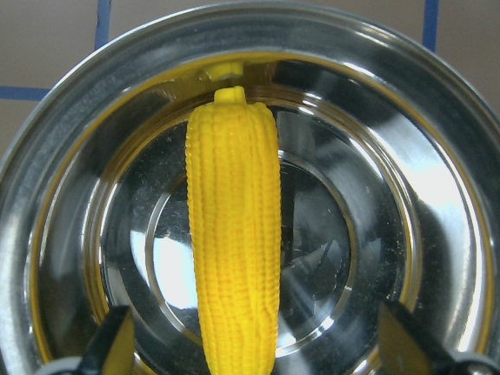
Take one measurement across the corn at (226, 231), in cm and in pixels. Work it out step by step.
True size: about 4.8 cm
Edges: (191, 233), (280, 229)
Apparent size = sqrt((280 - 191)^2 + (233 - 229)^2) = 89 px
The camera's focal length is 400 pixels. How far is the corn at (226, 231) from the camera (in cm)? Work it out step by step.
Depth = focal length * true size / apparent size = 400 * 4.8 / 89 = 21.6 cm
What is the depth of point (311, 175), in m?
0.27
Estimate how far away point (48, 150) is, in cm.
17.9
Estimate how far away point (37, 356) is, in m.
0.18
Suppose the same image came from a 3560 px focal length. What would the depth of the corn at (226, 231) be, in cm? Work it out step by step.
Depth = focal length * true size / apparent size = 3560 * 4.8 / 89 = 192.0 cm
